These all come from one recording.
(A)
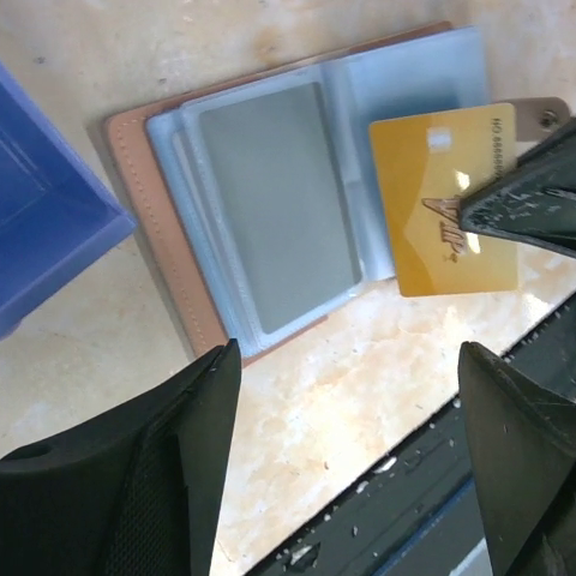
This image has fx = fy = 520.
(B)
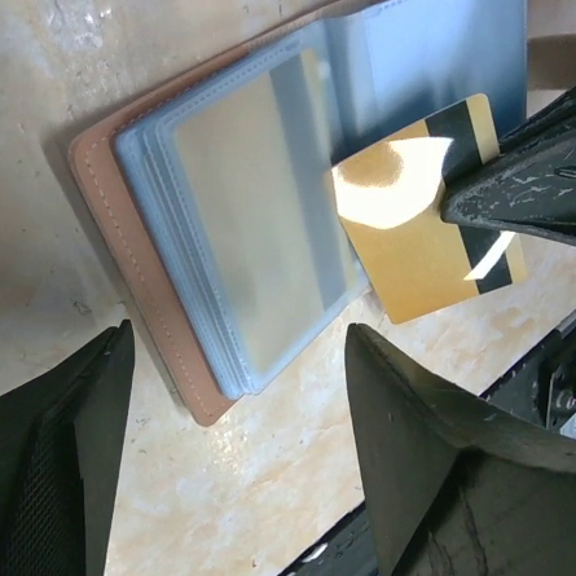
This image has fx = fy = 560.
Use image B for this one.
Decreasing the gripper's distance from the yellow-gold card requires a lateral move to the right.
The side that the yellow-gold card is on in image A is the right.
